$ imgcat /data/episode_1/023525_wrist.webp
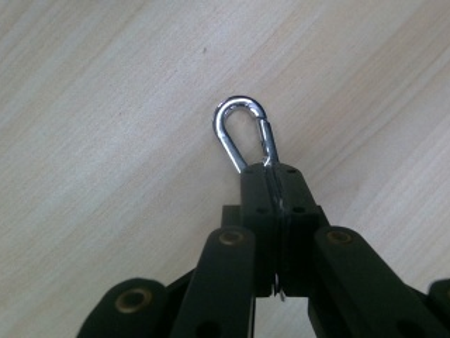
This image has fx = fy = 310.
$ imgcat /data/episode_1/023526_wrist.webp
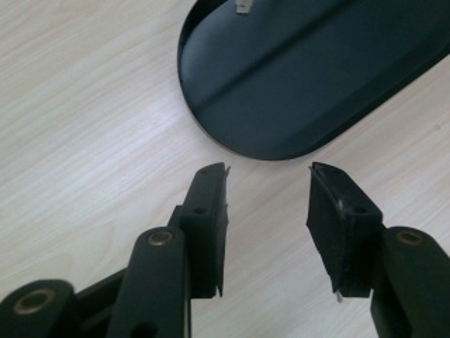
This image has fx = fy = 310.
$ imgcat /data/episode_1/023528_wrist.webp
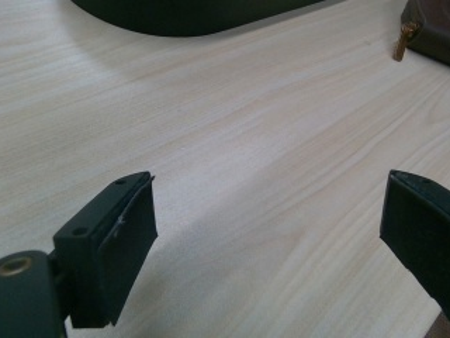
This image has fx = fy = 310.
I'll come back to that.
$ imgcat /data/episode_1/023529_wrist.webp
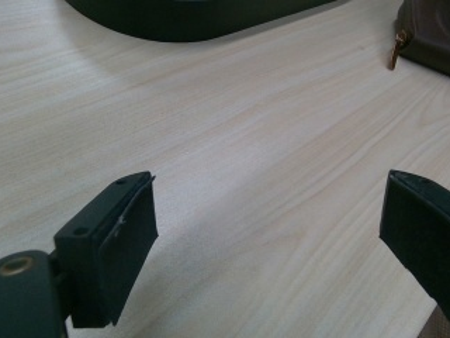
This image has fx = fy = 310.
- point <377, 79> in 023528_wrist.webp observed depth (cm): 22.2
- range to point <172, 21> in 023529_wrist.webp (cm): 18.9
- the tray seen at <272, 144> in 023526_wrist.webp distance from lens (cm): 26.8
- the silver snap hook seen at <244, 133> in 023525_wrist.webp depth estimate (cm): 13.6
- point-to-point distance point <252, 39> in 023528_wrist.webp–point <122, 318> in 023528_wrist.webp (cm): 18.6
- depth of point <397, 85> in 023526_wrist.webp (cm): 27.4
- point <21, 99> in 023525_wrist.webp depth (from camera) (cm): 13.0
